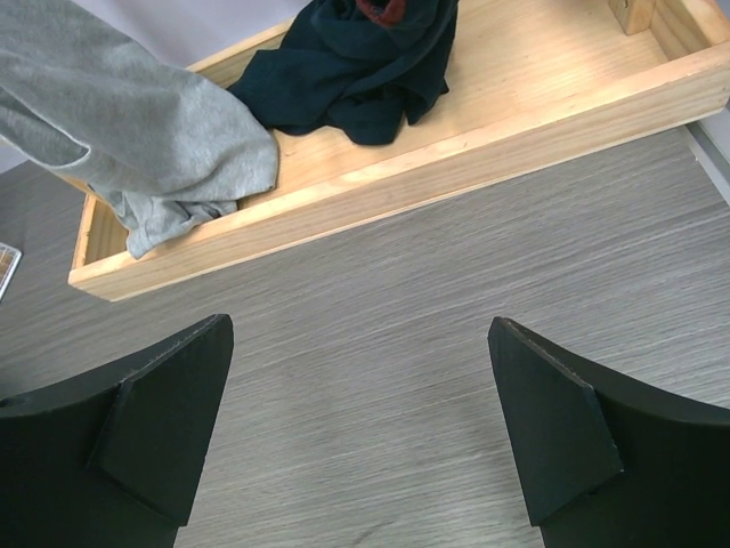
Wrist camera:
**Between saying the grey garment at pixel column 171, row 148 is on the photo's right and saying it is on the photo's left, which is the mistake, the second or the first?**
the first

**In a left-to-right mirrored copy of this picture, which half holds the part of the grey garment at pixel column 171, row 148: left or right?**
right

